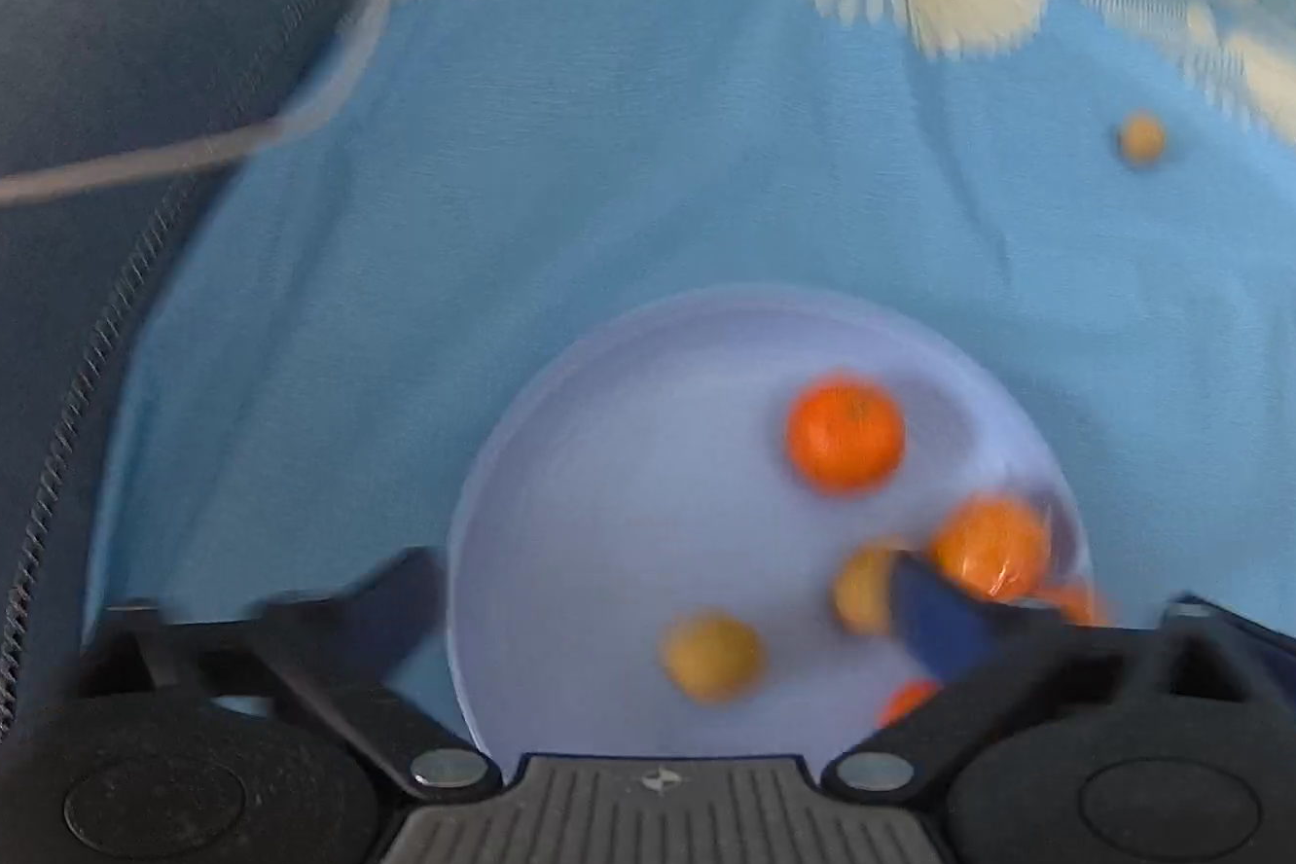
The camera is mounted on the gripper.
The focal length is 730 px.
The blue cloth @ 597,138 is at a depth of 11.8 inches.
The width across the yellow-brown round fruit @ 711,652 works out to 1.1 inches.
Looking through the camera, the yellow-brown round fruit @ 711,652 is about 7.7 inches away.
